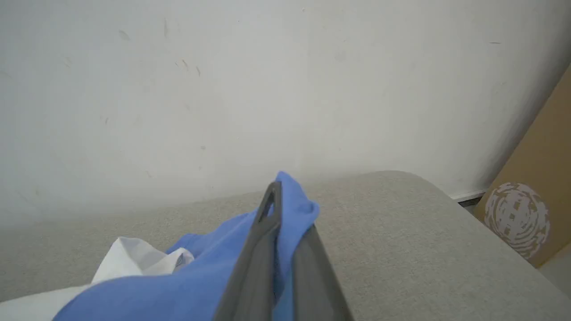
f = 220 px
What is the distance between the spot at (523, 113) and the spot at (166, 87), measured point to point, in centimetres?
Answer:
around 97.4 centimetres
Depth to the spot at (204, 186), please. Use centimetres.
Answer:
around 51.0 centimetres
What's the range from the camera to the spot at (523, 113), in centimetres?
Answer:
around 63.9 centimetres
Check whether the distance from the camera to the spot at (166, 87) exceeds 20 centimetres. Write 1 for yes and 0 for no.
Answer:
1
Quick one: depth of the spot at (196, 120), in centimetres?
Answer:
around 42.1 centimetres
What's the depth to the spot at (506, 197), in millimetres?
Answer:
around 691 millimetres
